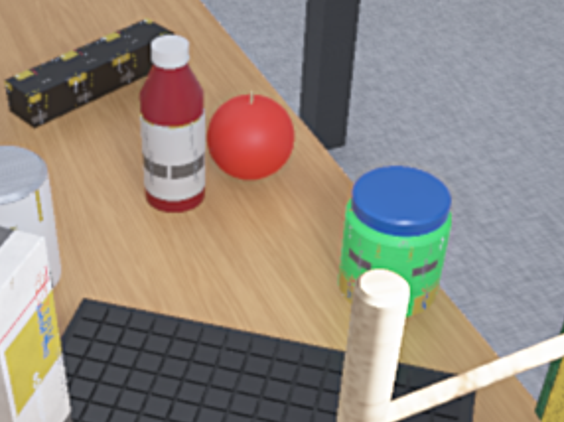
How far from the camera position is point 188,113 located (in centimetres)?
80.3

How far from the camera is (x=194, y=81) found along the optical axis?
805mm

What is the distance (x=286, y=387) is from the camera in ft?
2.252

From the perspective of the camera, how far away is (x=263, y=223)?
2.807ft

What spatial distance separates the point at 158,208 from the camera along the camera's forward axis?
862 millimetres

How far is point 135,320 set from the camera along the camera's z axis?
0.731 m

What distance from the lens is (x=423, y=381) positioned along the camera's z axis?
2.290 ft

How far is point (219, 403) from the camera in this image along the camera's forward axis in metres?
0.671
